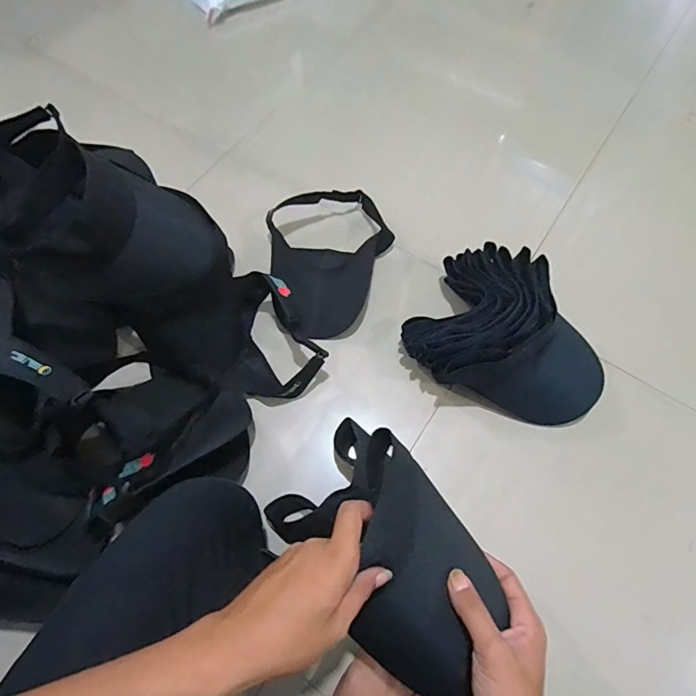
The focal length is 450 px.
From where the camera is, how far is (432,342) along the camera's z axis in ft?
2.087

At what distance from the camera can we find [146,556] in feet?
1.497

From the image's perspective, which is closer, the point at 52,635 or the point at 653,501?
the point at 52,635

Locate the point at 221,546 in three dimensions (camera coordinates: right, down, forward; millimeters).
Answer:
(-133, 207, 474)

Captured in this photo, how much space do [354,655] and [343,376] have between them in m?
0.364

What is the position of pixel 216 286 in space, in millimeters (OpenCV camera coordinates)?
(-192, -89, 659)

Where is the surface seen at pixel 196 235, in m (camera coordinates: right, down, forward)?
(-0.205, -0.152, 0.613)

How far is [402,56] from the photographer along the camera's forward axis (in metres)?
1.018

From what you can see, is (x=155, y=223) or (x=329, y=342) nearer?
(x=155, y=223)

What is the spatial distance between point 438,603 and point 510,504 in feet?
0.800

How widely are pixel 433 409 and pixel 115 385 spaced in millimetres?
475

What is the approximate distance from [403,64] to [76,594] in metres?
1.109

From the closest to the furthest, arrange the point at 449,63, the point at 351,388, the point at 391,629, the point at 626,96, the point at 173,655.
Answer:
the point at 173,655 < the point at 391,629 < the point at 351,388 < the point at 626,96 < the point at 449,63

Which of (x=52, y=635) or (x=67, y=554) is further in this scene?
(x=67, y=554)

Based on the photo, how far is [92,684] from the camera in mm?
310

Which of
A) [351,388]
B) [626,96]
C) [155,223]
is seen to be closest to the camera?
[155,223]

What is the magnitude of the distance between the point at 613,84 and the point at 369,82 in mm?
505

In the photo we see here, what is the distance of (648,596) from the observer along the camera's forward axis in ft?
1.910

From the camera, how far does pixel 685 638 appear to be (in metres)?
0.564

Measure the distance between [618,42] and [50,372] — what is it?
4.108ft

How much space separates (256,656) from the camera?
30.8 cm

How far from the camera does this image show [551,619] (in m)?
0.567

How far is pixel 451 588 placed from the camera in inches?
15.62
